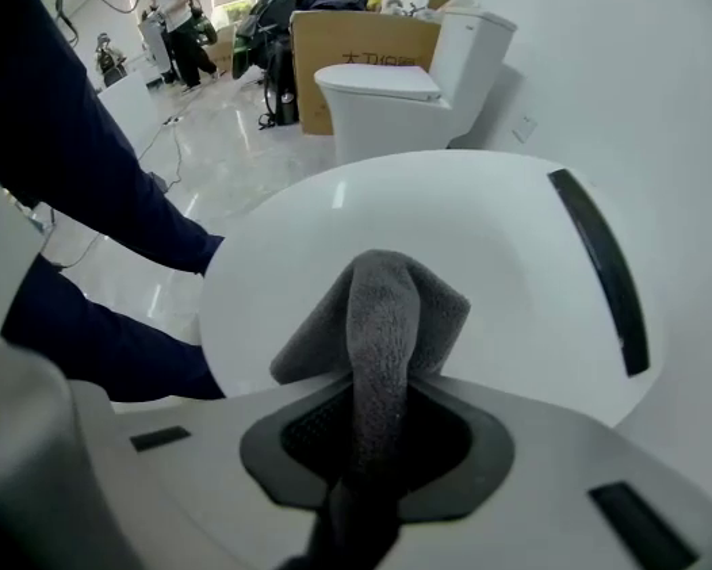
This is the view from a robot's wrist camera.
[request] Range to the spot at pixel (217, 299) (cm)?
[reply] 17.7 centimeters
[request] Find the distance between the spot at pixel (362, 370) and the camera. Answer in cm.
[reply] 9.1 centimeters
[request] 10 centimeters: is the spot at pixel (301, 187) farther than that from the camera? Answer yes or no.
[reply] Yes
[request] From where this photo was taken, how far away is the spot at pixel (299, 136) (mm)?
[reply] 976 millimeters
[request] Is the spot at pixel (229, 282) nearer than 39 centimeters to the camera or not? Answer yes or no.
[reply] Yes
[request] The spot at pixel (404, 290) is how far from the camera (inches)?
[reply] 4.2 inches
